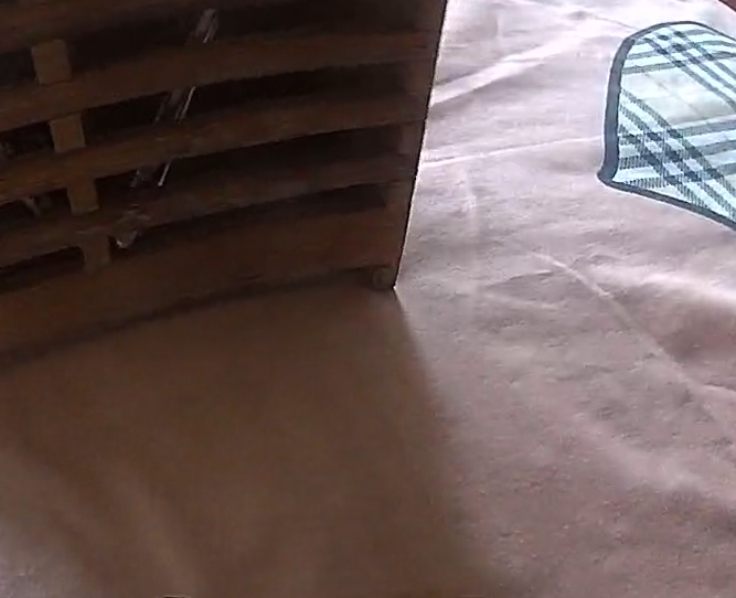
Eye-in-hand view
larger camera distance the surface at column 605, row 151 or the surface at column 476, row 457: surface at column 605, row 151
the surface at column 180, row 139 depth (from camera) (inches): 4.9
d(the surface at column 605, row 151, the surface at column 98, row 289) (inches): 7.1
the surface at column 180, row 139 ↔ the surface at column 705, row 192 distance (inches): 7.4
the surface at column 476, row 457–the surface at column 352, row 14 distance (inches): 3.7
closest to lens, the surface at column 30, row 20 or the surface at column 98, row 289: surface at column 30, row 20
